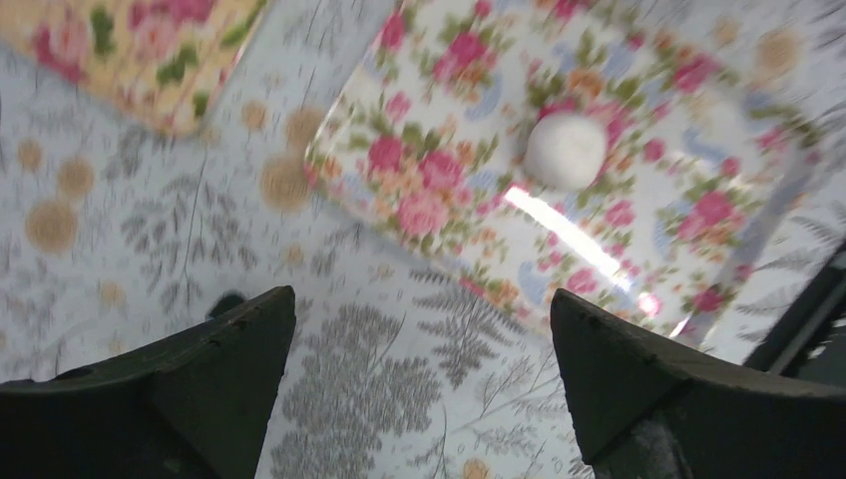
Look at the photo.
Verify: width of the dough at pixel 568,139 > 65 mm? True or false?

False

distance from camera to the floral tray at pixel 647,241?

297 mm

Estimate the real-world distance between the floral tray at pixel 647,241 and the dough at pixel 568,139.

99 mm

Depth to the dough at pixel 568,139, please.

261 mm

